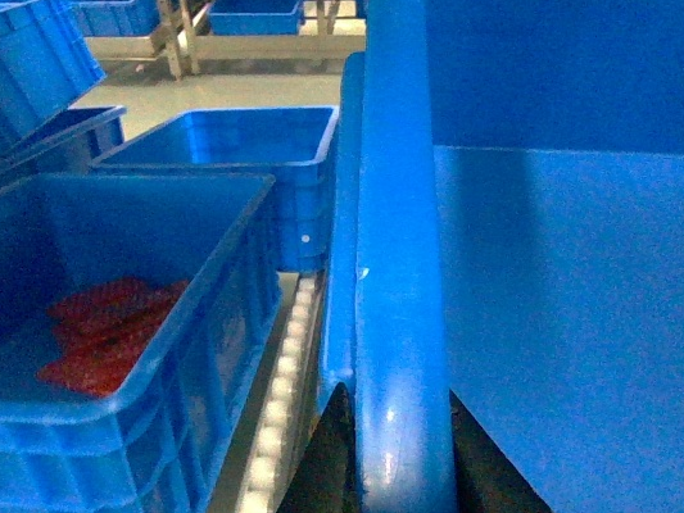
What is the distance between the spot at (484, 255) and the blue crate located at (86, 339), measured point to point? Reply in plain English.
Looks like 17.6 inches.
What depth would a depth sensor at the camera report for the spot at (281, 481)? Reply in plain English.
I'd estimate 17.1 inches.
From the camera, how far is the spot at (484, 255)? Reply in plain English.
That's 11.2 inches.
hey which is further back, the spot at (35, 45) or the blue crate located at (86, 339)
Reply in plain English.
Looks like the spot at (35, 45).
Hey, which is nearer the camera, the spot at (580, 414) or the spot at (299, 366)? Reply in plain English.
I'd say the spot at (580, 414).
